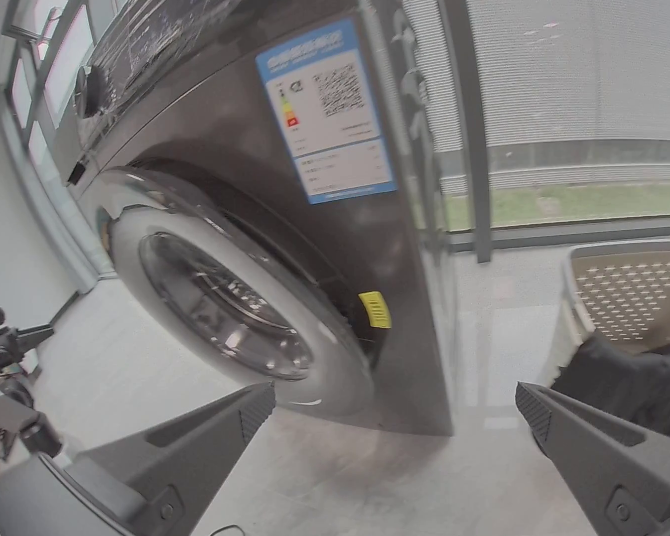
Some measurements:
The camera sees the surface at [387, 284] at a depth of 226 mm.
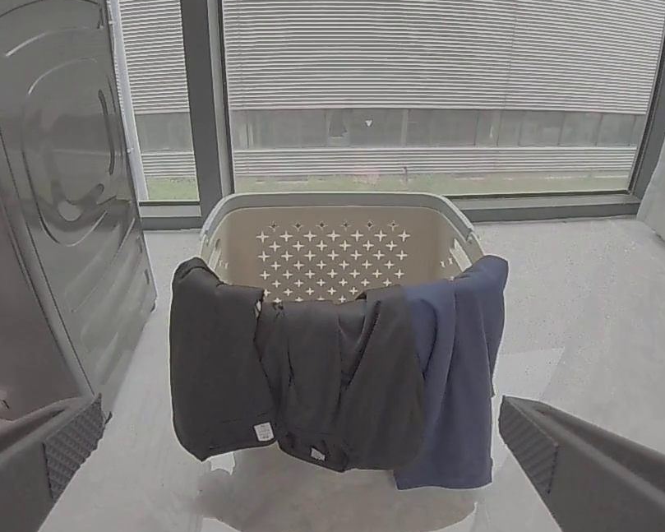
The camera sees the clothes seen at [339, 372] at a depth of 510 mm.
